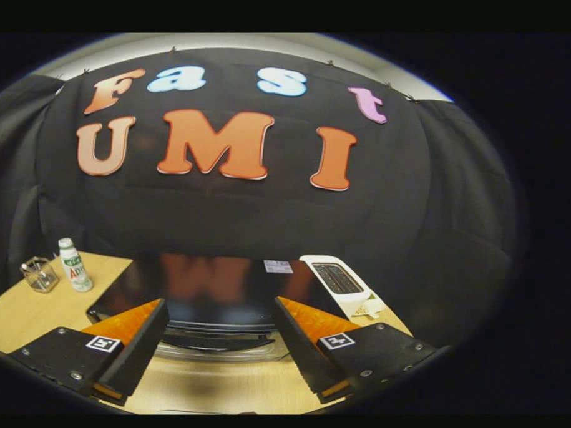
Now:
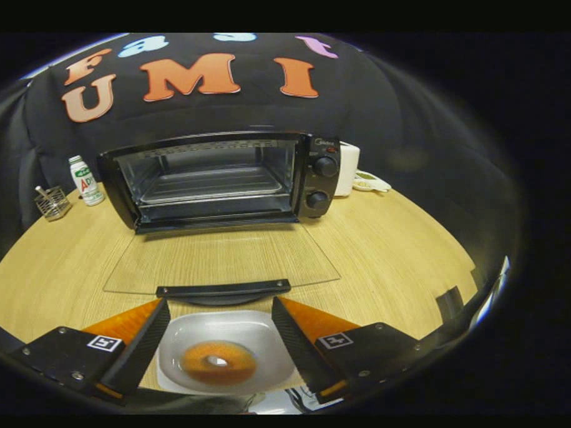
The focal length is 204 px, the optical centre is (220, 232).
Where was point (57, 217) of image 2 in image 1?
[43, 291]
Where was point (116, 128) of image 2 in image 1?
[122, 196]
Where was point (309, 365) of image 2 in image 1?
on the gripper
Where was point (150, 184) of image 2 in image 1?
hidden
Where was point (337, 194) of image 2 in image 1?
hidden
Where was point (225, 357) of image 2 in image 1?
out of view
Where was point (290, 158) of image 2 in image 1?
hidden
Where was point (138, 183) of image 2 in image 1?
hidden
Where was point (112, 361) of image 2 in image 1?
on the gripper
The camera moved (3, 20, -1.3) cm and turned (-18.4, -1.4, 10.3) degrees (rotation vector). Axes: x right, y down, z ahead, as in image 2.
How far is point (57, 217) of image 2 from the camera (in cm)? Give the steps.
In image 1: (43, 291)
Lens distortion: too large to triangulate
Estimated depth ≈ 48.7 cm
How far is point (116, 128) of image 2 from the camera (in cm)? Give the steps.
In image 1: (122, 196)
Lens distortion: too large to triangulate
Estimated depth ≈ 74.3 cm
